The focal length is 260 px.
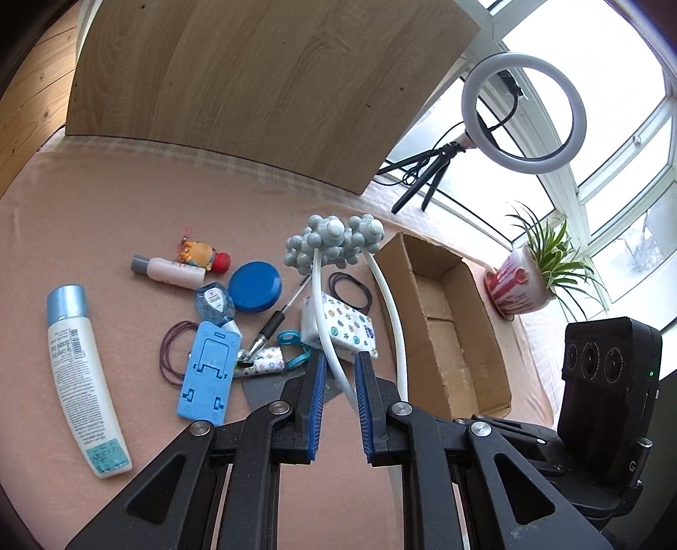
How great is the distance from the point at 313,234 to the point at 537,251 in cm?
58.4

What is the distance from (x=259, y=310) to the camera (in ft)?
0.724

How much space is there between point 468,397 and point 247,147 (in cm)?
49.6

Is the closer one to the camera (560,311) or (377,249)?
(377,249)

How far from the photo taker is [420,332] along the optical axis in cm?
26.4

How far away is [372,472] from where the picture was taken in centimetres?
20.8

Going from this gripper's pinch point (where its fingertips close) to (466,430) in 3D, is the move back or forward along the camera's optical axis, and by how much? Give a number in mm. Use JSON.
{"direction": "back", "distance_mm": 62}

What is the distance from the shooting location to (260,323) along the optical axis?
0.233m

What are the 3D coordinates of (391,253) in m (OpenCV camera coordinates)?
(0.065, -0.045, 0.325)

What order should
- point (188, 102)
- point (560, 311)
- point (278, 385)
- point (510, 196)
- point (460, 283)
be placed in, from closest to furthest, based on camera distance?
point (278, 385)
point (188, 102)
point (460, 283)
point (510, 196)
point (560, 311)

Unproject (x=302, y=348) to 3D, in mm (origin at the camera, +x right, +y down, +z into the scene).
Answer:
(-36, 57, 242)

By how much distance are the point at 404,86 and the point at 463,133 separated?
0.552 feet

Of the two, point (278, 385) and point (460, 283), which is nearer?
point (278, 385)

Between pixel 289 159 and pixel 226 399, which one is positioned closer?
pixel 226 399

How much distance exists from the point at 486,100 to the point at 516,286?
0.439 m

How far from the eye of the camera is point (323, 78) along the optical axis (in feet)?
0.904

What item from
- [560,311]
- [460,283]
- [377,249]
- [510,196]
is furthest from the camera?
[560,311]

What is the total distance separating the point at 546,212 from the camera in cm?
85.9

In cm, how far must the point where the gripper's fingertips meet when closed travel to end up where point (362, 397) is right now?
4.4

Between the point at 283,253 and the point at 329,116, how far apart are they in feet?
0.737

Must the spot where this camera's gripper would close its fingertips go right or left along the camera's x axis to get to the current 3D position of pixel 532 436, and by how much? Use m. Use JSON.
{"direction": "right", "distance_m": 0.125}

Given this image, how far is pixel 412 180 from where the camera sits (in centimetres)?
48.5

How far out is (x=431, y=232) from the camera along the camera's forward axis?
554 millimetres

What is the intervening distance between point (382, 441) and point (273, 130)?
1.283 ft

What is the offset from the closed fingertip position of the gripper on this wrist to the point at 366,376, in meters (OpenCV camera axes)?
(0.011, 0.000, -0.032)

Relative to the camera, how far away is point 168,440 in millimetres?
138

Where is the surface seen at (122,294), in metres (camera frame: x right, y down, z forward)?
(-0.188, 0.005, 0.168)
